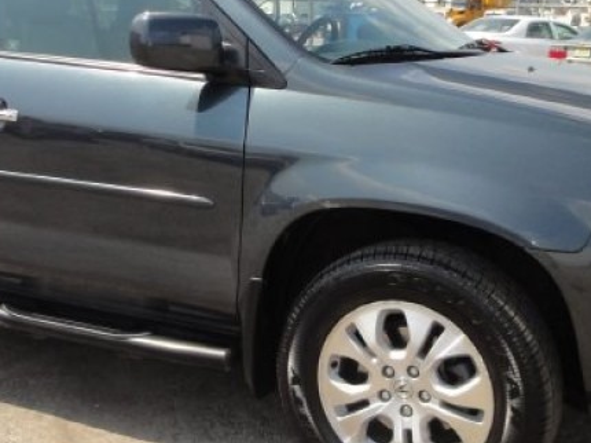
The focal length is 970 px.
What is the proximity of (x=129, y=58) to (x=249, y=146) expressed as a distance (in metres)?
0.56

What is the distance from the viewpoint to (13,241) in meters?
3.34

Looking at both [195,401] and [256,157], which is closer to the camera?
[256,157]

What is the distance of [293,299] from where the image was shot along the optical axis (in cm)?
313

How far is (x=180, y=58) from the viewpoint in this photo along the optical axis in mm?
2869

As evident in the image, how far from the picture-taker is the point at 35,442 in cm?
330

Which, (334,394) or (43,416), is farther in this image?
(43,416)

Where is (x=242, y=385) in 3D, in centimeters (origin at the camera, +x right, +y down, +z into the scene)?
(-21, 64, 385)

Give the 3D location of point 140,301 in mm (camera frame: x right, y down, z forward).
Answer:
(-518, 267, 3218)

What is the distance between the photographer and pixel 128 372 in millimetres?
3930

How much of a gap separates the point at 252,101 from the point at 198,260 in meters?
0.53

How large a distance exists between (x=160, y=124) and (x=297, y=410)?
98cm

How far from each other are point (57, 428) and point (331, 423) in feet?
3.49

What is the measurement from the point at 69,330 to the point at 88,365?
78 centimetres

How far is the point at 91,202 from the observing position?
3160 millimetres

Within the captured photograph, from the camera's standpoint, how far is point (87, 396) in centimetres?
368

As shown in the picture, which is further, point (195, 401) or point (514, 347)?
point (195, 401)

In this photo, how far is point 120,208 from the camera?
3121 millimetres

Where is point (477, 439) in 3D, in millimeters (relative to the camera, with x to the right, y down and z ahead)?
(504, 604, 2785)

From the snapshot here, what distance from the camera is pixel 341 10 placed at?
3.43 meters

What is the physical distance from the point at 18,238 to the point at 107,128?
1.86ft
